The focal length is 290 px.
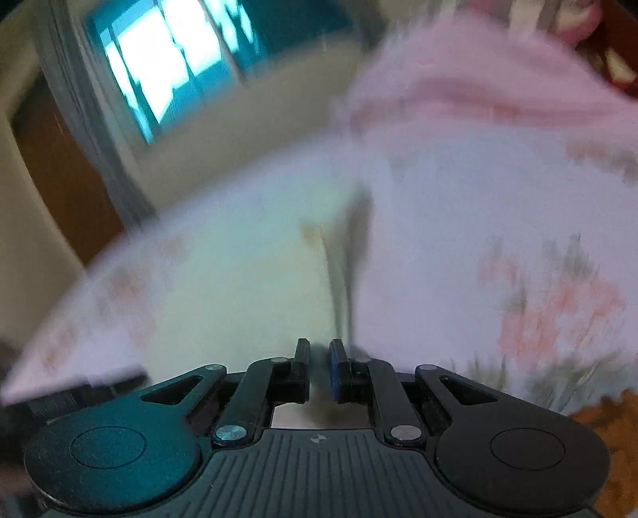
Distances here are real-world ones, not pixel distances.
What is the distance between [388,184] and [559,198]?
191 millimetres

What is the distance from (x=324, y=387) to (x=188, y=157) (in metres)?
1.900

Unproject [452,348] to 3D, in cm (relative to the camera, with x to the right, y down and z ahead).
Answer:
(6.8, 3.7, 13.5)

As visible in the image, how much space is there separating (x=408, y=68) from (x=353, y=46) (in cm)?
124.8

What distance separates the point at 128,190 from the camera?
1.643m

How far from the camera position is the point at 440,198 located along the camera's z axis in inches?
9.90

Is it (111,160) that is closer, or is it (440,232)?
(440,232)

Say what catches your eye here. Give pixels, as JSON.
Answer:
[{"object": "window", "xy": [180, 60]}]

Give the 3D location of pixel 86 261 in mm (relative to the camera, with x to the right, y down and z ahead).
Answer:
(-2034, -117, 2025)

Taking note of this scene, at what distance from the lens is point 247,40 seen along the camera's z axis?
1.330 m

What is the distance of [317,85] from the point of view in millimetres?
1424

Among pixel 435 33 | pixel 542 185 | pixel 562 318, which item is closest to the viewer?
pixel 562 318

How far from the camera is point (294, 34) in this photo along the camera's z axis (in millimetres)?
1311

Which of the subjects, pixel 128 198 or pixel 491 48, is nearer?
pixel 491 48

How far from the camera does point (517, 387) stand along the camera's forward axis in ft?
0.333

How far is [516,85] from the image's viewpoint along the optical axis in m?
0.311

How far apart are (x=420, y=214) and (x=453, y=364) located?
154mm

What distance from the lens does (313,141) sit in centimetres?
85.4
